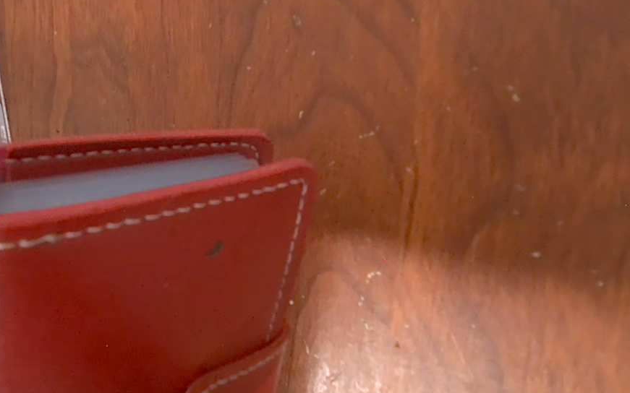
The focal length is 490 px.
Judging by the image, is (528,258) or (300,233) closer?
(300,233)

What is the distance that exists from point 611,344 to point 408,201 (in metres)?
0.050

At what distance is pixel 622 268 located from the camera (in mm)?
122

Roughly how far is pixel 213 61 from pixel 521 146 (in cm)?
8.1

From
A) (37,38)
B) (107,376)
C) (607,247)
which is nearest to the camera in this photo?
(107,376)

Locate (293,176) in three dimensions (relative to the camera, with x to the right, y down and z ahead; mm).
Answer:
(-4, -3, 83)

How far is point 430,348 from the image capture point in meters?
0.137

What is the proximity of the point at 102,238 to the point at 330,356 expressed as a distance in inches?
3.76

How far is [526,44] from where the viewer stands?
11.9 cm

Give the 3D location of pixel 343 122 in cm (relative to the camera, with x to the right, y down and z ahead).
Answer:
(0.6, -1.8, 13.3)

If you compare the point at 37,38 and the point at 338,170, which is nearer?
the point at 338,170

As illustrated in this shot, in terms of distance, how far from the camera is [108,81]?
15.2 cm

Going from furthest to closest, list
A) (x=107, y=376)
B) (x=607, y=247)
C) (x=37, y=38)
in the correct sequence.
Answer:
(x=37, y=38) → (x=607, y=247) → (x=107, y=376)

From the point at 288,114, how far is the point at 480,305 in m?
0.065

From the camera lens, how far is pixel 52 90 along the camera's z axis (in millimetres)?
159

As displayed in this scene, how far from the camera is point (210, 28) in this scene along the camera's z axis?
0.454ft

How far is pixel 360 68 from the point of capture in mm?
129

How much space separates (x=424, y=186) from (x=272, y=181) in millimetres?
60

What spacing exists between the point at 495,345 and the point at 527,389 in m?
0.011

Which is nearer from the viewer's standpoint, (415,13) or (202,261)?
(202,261)

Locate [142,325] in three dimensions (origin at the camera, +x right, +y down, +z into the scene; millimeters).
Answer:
(-28, 20, 75)

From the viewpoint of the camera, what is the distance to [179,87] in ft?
0.474

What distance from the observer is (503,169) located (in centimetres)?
12.5
